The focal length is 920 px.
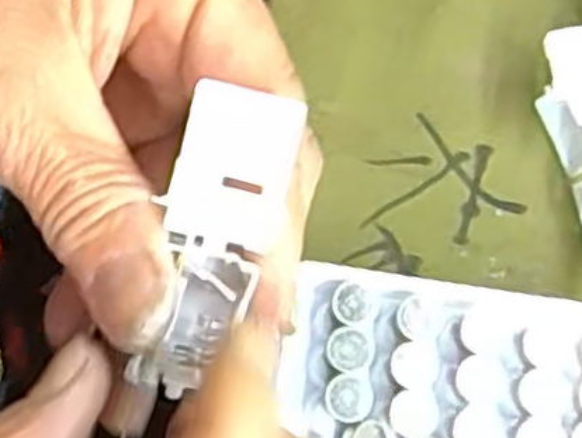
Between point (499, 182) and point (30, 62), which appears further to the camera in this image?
point (499, 182)

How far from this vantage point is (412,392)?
22.4 cm

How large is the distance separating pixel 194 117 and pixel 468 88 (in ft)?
0.48

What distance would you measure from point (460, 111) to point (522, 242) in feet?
0.14

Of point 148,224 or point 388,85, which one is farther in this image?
point 388,85

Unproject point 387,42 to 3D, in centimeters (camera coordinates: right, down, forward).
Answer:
(2.9, -5.4, 28.6)

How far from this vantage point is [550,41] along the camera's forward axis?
0.880 feet

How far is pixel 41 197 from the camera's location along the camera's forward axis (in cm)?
16.2

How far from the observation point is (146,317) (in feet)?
0.50

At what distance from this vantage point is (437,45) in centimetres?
28.6

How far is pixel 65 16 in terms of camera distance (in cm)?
16.6

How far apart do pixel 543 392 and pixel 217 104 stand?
12.0 cm

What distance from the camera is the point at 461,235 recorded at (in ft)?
0.90

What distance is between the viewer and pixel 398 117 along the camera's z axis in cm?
27.9

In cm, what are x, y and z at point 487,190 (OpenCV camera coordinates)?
(5.8, -0.8, 27.8)

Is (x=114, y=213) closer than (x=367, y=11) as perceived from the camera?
Yes

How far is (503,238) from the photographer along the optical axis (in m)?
0.28

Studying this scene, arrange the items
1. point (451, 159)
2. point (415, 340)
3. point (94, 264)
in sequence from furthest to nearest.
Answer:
point (451, 159) > point (415, 340) > point (94, 264)

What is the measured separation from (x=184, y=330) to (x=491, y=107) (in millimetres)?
143

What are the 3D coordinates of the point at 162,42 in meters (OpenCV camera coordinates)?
(-0.025, -0.034, 0.176)

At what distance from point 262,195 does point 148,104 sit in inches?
1.62

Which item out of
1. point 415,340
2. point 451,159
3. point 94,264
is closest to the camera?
point 94,264

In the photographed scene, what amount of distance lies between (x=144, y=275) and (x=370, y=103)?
0.462ft
